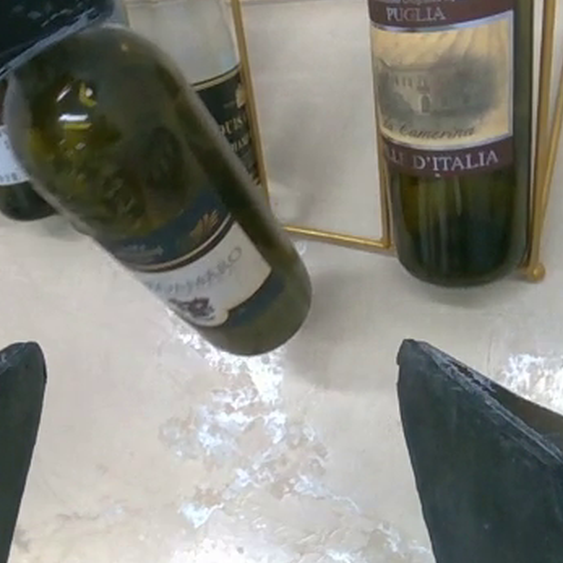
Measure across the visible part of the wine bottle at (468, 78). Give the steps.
Real size ≈ 7.1 cm
Edges: (375, 78), (531, 78)
Size in pixels = 531 − 375 = 156 px
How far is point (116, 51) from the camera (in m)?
0.26
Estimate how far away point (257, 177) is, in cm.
46.4
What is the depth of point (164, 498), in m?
0.49
